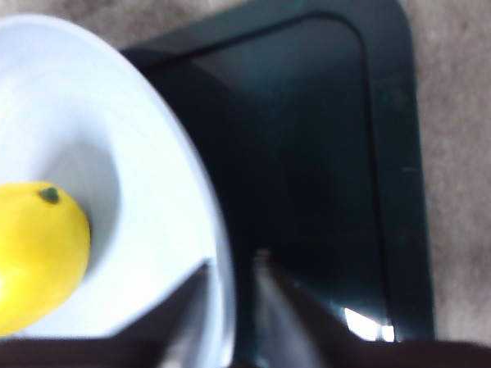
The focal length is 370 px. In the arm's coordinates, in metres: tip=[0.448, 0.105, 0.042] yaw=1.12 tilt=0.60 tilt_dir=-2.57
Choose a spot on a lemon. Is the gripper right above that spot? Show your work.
Lemon: pixel (15, 254)
Where the gripper would land: (238, 284)
Offset right in the image ≈ -0.072 m
Offset up in the image ≈ 0.006 m
Image right, in the arm's axes = (cos(yaw), sin(yaw)) = (cos(1.12), sin(1.12)) = (0.436, 0.900)
Image up, in the arm's axes = (-sin(yaw), cos(yaw)) = (-0.900, 0.436)
Move = offset right × image right + offset up × image up = -0.072 × (0.436, 0.900) + 0.006 × (-0.900, 0.436) = (-0.037, -0.062) m
New position = tip + move = (0.448, 0.105) + (-0.037, -0.062) = (0.411, 0.043) m
Distance to move = √((-0.037)² + (-0.062)²) = 0.072 m
Lined up (within 0.02 m)? 0.072 ≥ 0.02, so no
